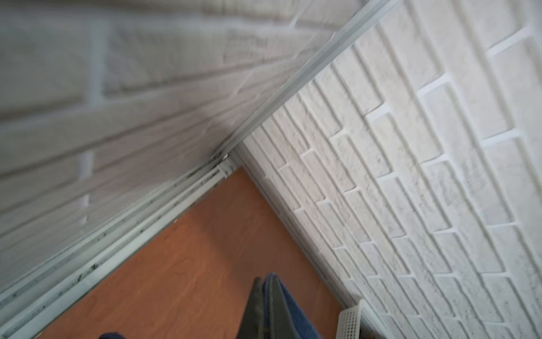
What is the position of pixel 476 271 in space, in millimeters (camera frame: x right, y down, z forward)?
(527, 221, 473)

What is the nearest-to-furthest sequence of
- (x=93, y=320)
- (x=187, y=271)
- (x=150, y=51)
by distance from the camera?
(x=150, y=51) → (x=93, y=320) → (x=187, y=271)

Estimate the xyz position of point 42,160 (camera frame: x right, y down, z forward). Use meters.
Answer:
(-0.116, -0.008, 0.098)

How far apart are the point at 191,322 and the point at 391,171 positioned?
1.833 feet

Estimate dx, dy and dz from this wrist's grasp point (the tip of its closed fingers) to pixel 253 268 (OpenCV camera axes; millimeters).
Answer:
(-37, 202, 467)

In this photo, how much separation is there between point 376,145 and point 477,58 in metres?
0.195

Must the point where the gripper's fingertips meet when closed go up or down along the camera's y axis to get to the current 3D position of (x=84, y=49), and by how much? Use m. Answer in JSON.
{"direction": "up", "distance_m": 0.092}

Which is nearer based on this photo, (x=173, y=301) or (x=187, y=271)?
(x=173, y=301)

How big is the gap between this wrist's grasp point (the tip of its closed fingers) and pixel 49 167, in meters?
0.135

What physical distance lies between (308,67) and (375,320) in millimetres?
863

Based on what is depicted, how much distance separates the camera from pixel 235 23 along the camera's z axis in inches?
4.36

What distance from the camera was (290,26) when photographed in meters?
0.175

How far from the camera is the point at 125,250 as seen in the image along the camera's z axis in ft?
1.299

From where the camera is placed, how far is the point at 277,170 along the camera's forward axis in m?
0.616

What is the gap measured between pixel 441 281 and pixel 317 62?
0.643 metres

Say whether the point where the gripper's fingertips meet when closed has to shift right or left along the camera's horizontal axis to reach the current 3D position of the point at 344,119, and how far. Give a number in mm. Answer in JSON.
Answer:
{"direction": "right", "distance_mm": 188}

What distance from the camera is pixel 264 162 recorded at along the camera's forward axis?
2.045 feet

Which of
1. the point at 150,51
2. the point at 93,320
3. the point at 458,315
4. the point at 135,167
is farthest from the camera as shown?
the point at 458,315

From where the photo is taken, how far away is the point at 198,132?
28.1 cm

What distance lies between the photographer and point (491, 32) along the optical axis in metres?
0.294

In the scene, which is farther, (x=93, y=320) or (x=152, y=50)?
(x=93, y=320)

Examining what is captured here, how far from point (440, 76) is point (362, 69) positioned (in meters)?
0.131

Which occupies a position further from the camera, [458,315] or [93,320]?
[458,315]

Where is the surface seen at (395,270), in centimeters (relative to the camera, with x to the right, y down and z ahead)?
(40.1, 27.1, 58.6)

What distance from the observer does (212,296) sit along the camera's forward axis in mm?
459

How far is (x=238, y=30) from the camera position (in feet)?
0.400

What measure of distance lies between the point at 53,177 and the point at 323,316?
81.0 centimetres
